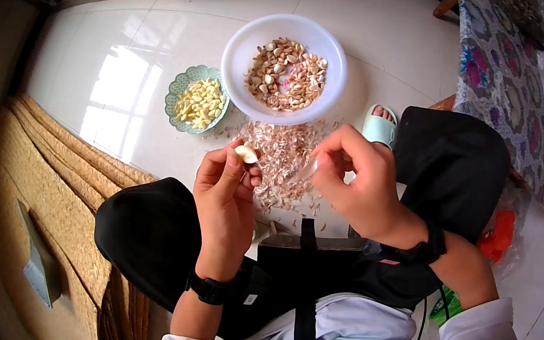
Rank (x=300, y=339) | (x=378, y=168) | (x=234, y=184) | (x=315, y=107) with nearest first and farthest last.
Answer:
(x=378, y=168), (x=234, y=184), (x=300, y=339), (x=315, y=107)

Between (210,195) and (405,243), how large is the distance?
0.191 m

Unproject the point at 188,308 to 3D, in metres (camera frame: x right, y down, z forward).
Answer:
(-0.104, 0.168, 0.218)

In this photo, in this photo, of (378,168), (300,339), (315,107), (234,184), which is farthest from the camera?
(315,107)

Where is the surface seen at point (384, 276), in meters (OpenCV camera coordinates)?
(0.166, 0.161, 0.273)

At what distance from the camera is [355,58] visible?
1.988 ft

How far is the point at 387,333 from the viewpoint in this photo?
0.750 ft

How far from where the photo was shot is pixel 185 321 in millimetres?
215

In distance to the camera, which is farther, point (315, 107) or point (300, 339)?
point (315, 107)

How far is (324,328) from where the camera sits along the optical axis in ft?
0.827

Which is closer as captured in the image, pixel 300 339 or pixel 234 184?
pixel 234 184

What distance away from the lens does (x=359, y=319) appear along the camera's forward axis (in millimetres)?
249

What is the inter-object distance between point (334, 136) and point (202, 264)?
186 millimetres

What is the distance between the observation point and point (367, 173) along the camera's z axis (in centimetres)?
15.1

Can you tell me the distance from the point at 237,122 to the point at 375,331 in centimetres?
61.0

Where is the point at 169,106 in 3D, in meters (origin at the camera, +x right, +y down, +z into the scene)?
(-0.321, -0.194, 0.613)

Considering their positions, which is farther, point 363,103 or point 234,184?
point 363,103

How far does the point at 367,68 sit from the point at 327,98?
0.208 meters

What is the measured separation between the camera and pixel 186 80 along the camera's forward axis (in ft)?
2.035

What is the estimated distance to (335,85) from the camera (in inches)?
21.75

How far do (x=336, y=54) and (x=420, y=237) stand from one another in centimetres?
53.4

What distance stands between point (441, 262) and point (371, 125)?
474 millimetres

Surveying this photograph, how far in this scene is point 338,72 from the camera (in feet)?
1.801
